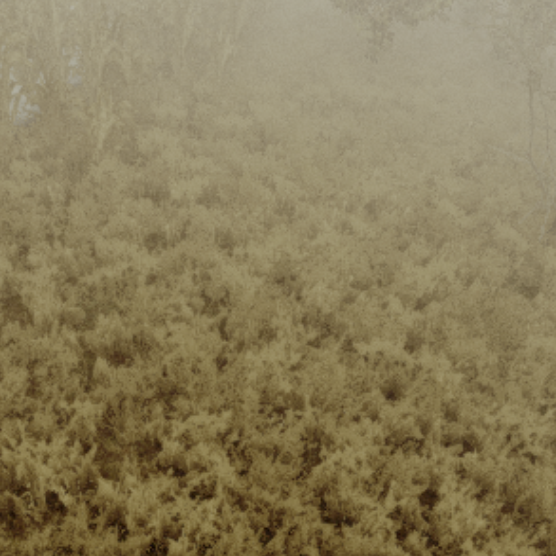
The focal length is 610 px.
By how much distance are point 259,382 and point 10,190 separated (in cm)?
417

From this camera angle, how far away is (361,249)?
25.5 feet

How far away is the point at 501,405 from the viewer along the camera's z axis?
20.6 feet

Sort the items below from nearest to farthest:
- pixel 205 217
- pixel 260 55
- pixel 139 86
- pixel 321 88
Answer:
pixel 205 217 < pixel 139 86 < pixel 321 88 < pixel 260 55

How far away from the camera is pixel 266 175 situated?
8729 mm

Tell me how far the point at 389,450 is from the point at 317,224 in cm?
385

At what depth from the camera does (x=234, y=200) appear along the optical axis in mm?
9002

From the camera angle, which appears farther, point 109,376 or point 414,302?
point 414,302

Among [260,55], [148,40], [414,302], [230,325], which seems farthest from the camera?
[260,55]

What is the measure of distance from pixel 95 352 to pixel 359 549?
332 cm

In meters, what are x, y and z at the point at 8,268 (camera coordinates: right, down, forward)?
(-2.86, -0.07, 6.47)

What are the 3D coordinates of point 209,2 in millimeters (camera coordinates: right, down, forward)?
(-1409, -5561, 13082)

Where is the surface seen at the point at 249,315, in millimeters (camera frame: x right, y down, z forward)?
(-303, 430, 6398)

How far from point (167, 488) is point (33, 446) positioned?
114cm

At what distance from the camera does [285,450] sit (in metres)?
5.46

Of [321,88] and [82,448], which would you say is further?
[321,88]

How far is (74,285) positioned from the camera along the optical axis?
284 inches

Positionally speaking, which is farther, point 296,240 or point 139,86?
point 139,86

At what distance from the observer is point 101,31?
32.7 feet

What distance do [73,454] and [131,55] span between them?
285 inches

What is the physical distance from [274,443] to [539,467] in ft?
7.88

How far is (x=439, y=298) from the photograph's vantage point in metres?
7.77

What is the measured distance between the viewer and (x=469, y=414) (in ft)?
19.8
